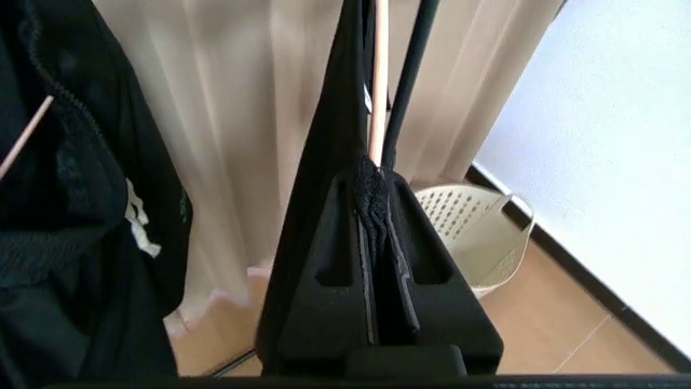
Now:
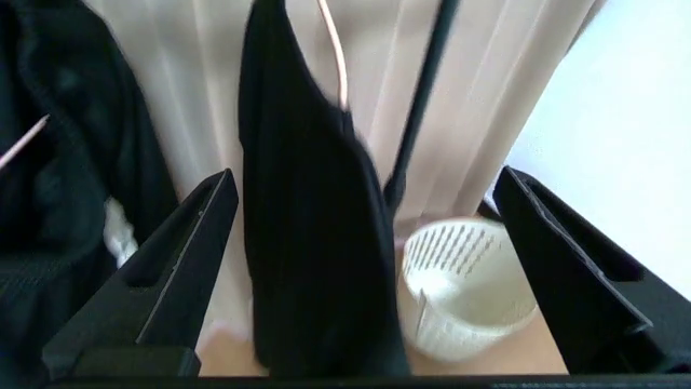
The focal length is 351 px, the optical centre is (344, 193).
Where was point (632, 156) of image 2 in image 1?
[614, 119]
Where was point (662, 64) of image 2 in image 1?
[647, 27]
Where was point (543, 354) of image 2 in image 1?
[525, 309]
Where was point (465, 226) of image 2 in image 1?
[453, 192]
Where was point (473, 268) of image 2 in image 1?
[460, 231]
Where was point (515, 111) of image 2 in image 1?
[503, 77]
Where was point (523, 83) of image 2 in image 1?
[511, 48]
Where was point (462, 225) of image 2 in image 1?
[450, 191]
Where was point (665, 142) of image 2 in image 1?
[645, 105]
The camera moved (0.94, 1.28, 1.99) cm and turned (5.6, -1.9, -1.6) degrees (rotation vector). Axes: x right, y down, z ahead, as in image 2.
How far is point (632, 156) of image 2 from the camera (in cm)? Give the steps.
Same point in image 1: (614, 119)
Lens distortion: small
Corrected for the turn = (614, 119) rotated by (-5.6, 1.9, 1.6) degrees = (630, 161)
Parallax in y = 161 − 156 = 5 px, too small to triangulate
Estimated depth ≈ 99.1 cm
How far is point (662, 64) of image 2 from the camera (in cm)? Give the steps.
Same point in image 1: (647, 27)
Lens distortion: small
Corrected for the turn = (647, 27) rotated by (-5.6, 1.9, 1.6) degrees = (659, 72)
Parallax in y = 72 − 64 = 8 px, too small to triangulate
Estimated depth ≈ 84.1 cm
